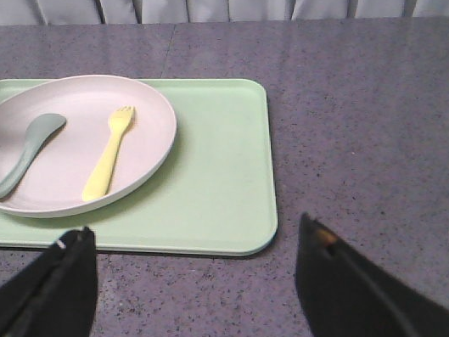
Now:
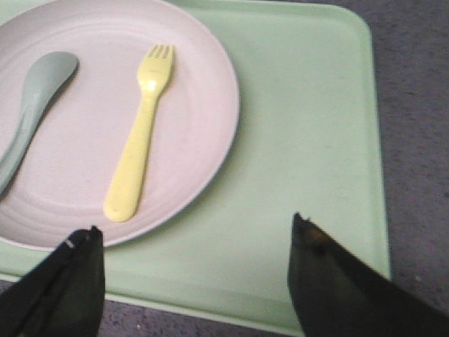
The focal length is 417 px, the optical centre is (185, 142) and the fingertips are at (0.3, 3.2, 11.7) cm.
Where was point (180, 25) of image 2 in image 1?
[139, 92]
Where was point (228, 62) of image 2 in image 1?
[171, 110]
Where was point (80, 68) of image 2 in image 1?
[67, 122]
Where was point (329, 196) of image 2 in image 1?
[239, 181]
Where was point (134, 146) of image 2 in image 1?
[105, 161]
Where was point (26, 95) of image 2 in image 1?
[28, 138]
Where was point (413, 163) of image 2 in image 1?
[296, 160]
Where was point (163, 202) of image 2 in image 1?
[124, 188]
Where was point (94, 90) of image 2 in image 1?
[77, 134]
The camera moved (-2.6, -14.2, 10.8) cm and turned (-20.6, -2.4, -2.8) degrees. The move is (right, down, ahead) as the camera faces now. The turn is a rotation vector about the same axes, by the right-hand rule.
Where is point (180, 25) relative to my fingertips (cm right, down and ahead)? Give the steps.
Match in image 1: (139, 92)
Lens distortion: small
With the camera's turn undone = (139, 92) rotated by (20.6, 2.4, 2.8) degrees = (159, -76)
Disparity in y = -76 − 25 = -101 px
Pixels from centre = -76 − 142 = -218 px
Depth = (focal length × move down − pixels from centre × move ahead) ÷ disparity = (417 × (-14.2) − (-218) × 10.8) ÷ (-101) = (-5921.4 − (-2354.4)) ÷ (-101) = -3567 ÷ (-101) = 35.3 cm
Right of the camera = (x − centre x) × depth ÷ focal length = (180 − 185) × 35.3 ÷ 417 = -0.4 cm
Down from the camera = (y − centre y) × depth ÷ focal length = (25 − 142) × 35.3 ÷ 417 = -9.9 cm
From the fingertips = (right, down, depth) − fingertips = (-0.4, -9.9, 35.3) − (0.3, 3.2, 11.7) = (-0.7, -13.1, 23.6) cm
Between the fingers? no
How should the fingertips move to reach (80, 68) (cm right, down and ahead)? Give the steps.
Match in image 1: (67, 122)
Lens distortion: small
With the camera's turn undone = (67, 122) rotated by (20.6, 2.4, 2.8) degrees = (81, -43)
Disparity in y = -43 − 68 = -111 px
Pixels from centre = -43 − 142 = -185 px
Depth = (focal length × move down − pixels from centre × move ahead) ÷ disparity = (417 × (-14.2) − (-185) × 10.8) ÷ (-111) = (-5921.4 − (-1998)) ÷ (-111) = -3923.4 ÷ (-111) = 35.3 cm
Right of the camera = (x − centre x) × depth ÷ focal length = (80 − 185) × 35.3 ÷ 417 = -8.9 cm
Down from the camera = (y − centre y) × depth ÷ focal length = (68 − 142) × 35.3 ÷ 417 = -6.3 cm
From the fingertips = (right, down, depth) − fingertips = (-8.9, -6.3, 35.3) − (0.3, 3.2, 11.7) = (-9.2, -9.5, 23.6) cm
Between the fingers? no
